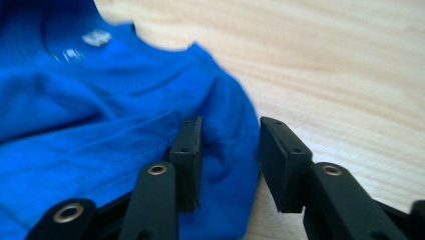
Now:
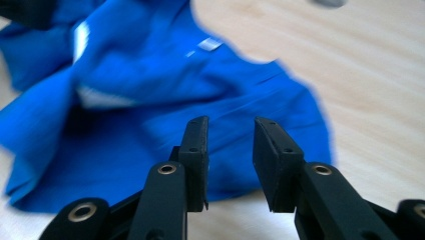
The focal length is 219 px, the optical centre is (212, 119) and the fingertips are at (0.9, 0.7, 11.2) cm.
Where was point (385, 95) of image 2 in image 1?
[352, 47]
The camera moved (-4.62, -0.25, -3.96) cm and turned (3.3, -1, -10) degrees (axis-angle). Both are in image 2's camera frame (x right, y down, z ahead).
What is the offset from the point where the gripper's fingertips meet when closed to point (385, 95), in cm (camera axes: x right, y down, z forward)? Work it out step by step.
In image 1: (352, 47)
Lens distortion: small
With the camera's turn undone = (352, 47) rotated by (-3.3, 1, 10) degrees = (365, 85)
Parallax in x = 365 - 385 = -20 px
Pixels from centre = 365 - 212 = 153 px
Depth = (focal length * move right - pixels from centre * move ahead) / parallax = (219 * (-4.62) - 153 * (-3.96)) / (-20) = (-1011.78 - (-605.88)) / (-20) = -405.9 / (-20) = 20.3 cm
Right of the camera ≈ 16.3 cm
Down from the camera ≈ -2.3 cm
Offset = (right, down, depth) - fingertips = (16.3, -2.3, 20.3) - (0.9, 0.7, 11.2) = (15.4, -3.0, 9.1) cm
Between the fingers? no
